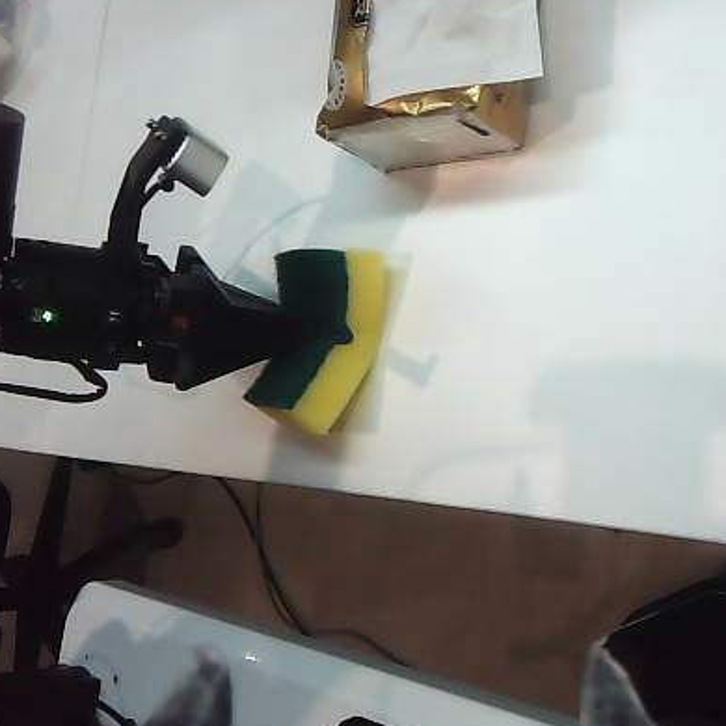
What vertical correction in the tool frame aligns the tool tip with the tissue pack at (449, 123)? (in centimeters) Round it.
Go 4cm down.
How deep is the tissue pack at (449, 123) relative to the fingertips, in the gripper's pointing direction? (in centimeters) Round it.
Around 33cm to go.
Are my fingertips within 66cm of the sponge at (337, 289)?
Yes.
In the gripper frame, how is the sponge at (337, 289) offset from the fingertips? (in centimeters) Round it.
It's 8cm left, 14cm down and 34cm forward.
